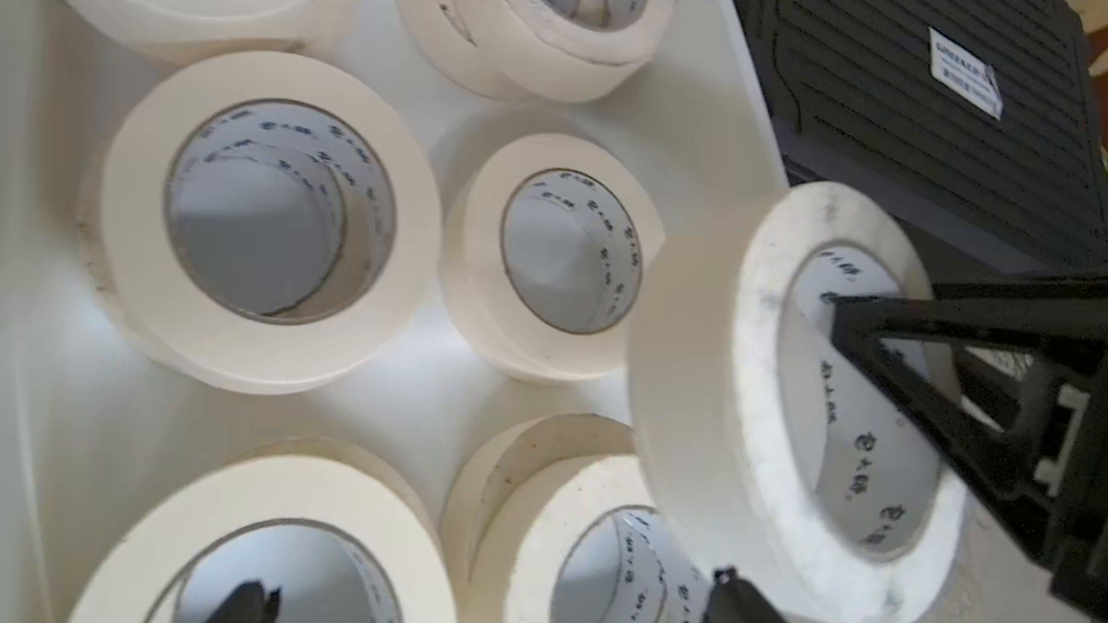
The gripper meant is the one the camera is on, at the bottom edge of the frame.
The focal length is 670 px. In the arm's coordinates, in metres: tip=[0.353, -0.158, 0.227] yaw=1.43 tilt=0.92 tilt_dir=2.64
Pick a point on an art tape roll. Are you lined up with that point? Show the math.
Art tape roll: pixel (800, 483)
Where the gripper would land if it went straight down: (286, 554)
Gap right in the picture ≈ 0.091 m
Gap up in the picture ≈ 0.019 m
Picture right, in the arm's axes = (cos(yaw), sin(yaw)) = (cos(1.43), sin(1.43)) = (0.140, 0.990)
Picture up, in the arm's axes = (-sin(yaw), cos(yaw)) = (-0.990, 0.140)
Move = gap right × picture right + gap up × picture up = 0.091 × (0.140, 0.990) + 0.019 × (-0.990, 0.140) = (-0.006, 0.093) m
Goal = tip + move = (0.353, -0.158) + (-0.006, 0.093) = (0.347, -0.065) m
Length of the move = √((-0.006)² + 0.093²) = 0.093 m
Lined up (within 0.02 m)? 0.093 ≥ 0.02, so no
